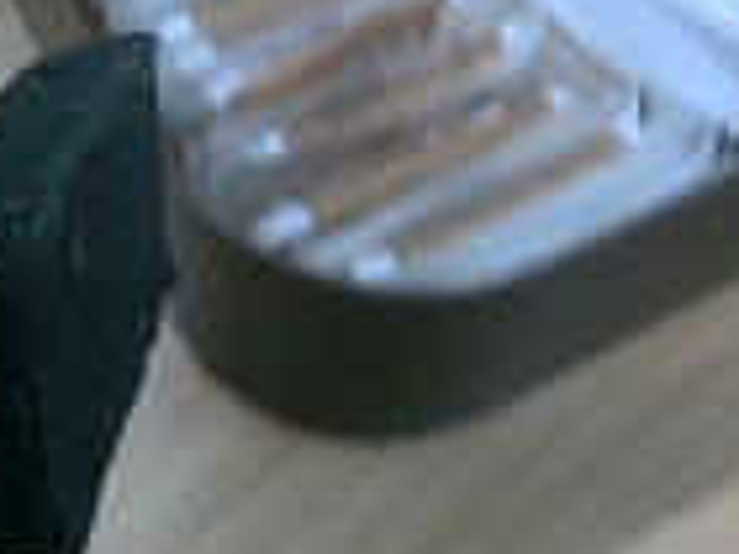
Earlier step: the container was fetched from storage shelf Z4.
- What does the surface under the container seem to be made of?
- It seems to be made of pale wood, or something with a wood-like grain.
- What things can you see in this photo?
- I can see a grey-brown container with rounded corners, clear packets holding white-tipped tan sticks, a pale wooden-looking surface and something dark at the left.
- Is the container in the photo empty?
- No, it has several clear packets with thin sticks in it.
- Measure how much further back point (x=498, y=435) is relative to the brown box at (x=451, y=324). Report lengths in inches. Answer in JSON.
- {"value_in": 1.6}
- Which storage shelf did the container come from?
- It came from storage shelf Z4.
